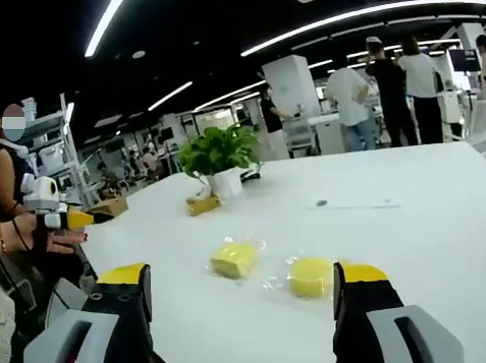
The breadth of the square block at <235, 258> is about 100 millimetres.
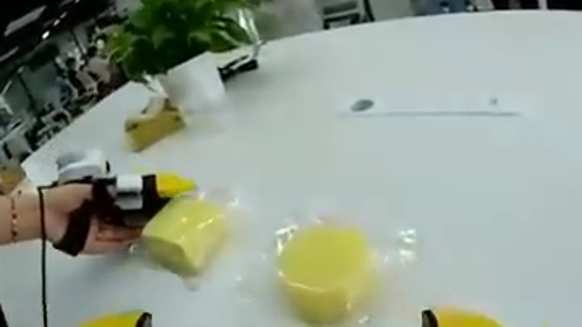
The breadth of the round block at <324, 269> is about 74 millimetres.
